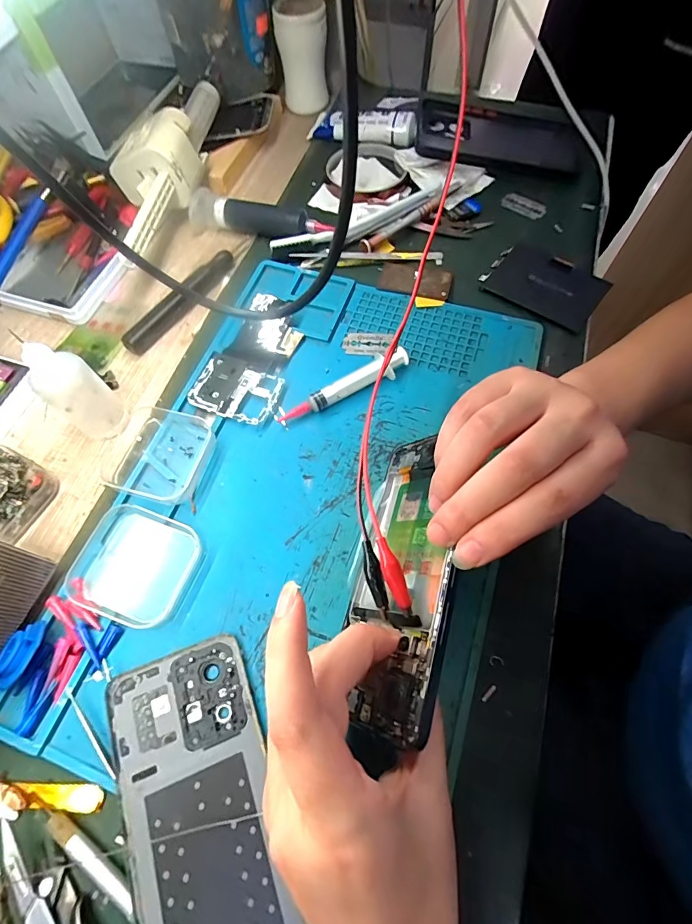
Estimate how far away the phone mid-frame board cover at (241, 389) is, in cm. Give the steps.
Edge pixels: (199, 375), (277, 410)
Physical span parallel to the image plane: about 6.4 cm
Apparent span = sqrt((277 - 199)^2 + (410 - 375)^2) = 85 px
Focal length: about 420 px
Distance from the camera = focal length * physical span / apparent span = 420 * 6.4 / 85 = 31.6 cm
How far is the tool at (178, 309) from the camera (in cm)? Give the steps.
Edge pixels: (127, 349), (231, 253)
Physical span parallel to the image plane: about 12.3 cm
Apparent span = sqrt((231 - 127)^2 + (349 - 253)^2) = 142 px
Distance from the camera = focal length * physical span / apparent span = 420 * 12.3 / 142 = 36.4 cm
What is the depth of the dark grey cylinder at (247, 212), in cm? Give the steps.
Edge pixels: (189, 203), (307, 232)
Physical span parallel to the image plane: about 11.4 cm
Apparent span = sqrt((307 - 189)^2 + (232 - 203)^2) = 122 px
Distance from the camera = focal length * physical span / apparent span = 420 * 11.4 / 122 = 39.2 cm
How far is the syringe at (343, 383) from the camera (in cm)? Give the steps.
Edge pixels: (280, 423), (407, 354)
Physical span parallel to the image plane: about 10.7 cm
Apparent span = sqrt((407 - 280)^2 + (423 - 354)^2) = 145 px
Distance from the camera = focal length * physical span / apparent span = 420 * 10.7 / 145 = 31.0 cm
